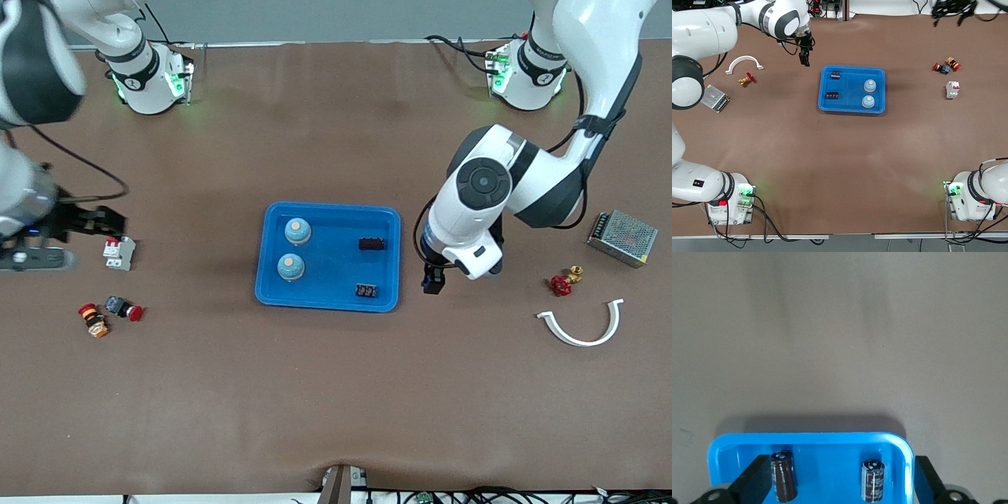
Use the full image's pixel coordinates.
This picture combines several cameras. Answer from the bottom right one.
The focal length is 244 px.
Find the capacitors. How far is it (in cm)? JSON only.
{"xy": [874, 481], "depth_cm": 30.3}
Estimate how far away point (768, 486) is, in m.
0.148
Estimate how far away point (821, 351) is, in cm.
30.8
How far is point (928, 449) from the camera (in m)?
0.328
